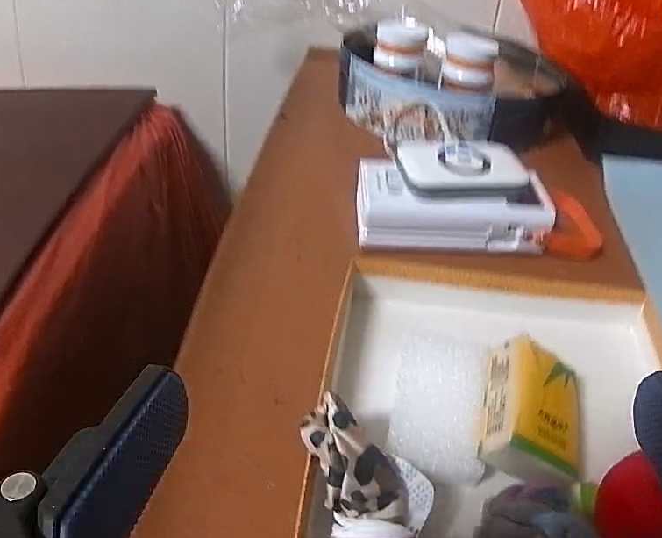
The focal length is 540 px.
Is the surface at 614,325 set back farther from the camera than the surface at 106,12? Write 1 for yes and 0 for no. 0
what is distance between the surface at 288,370 and the surface at 533,123
Tell me briefly. It's about 14.8 inches.
how far behind the surface at 395,210, depth-wise, is the surface at 88,256? Tell me briefly. I'd say 6.5 inches.
Estimate how far the surface at 106,12 lies from the surface at 143,428 in the physical scene. Tell me briefly. Just about 32.5 inches.
